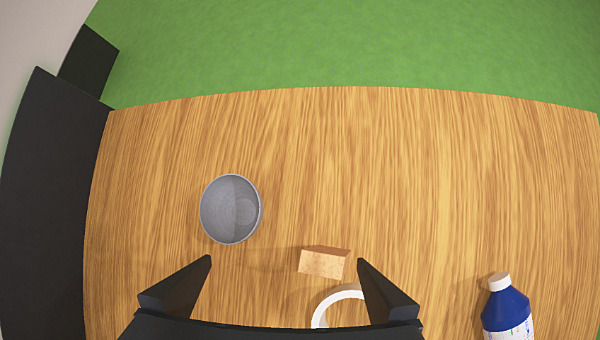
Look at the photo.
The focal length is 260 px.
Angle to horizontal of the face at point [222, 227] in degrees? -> 55
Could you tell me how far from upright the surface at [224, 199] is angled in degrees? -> 39
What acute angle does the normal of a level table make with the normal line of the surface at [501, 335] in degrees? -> 41
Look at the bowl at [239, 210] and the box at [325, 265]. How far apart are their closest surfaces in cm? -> 7.4
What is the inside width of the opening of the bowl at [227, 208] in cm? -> 9.1
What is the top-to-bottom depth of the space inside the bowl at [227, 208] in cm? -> 4.7
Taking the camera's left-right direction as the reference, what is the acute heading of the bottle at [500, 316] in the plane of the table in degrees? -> 73
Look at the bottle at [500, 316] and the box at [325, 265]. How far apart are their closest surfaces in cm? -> 18.3
